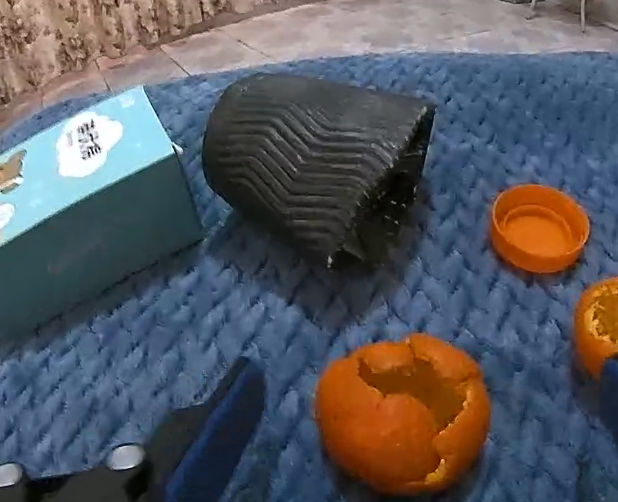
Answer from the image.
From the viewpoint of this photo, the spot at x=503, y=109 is 9.3 inches away.
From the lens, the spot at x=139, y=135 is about 7.0 inches away.
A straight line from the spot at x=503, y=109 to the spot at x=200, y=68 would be 65.8 inches long.
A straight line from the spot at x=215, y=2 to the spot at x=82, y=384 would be 88.7 inches long.
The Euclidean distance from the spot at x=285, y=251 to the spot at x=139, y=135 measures 3.0 inches.
